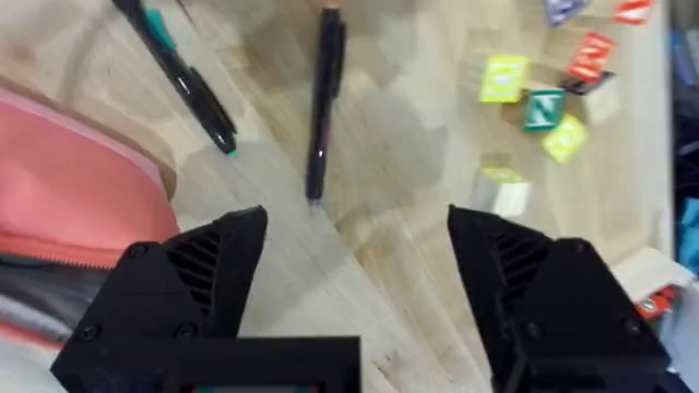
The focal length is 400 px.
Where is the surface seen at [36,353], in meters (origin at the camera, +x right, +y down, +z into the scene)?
(-0.231, 0.118, 0.290)

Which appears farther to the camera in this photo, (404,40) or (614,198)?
(614,198)

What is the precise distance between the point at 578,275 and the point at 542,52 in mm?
228

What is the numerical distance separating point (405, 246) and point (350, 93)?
0.476ft

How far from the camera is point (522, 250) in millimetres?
137

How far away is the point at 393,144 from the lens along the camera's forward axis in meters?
0.298

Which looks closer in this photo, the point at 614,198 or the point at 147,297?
the point at 147,297

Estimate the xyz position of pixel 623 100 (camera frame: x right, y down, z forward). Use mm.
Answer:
(233, -78, 345)

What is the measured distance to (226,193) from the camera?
10.89 inches

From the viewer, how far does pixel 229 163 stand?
267 millimetres

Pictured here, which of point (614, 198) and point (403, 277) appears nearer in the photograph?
point (403, 277)

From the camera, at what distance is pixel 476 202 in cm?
34.2

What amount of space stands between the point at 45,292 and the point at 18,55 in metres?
0.125

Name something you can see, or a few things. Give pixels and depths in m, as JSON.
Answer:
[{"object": "all-black pen", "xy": [323, 104], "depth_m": 0.262}]

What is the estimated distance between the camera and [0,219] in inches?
6.54

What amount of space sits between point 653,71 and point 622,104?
3.6cm

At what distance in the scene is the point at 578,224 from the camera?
1.319ft

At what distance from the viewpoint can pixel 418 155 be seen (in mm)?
308
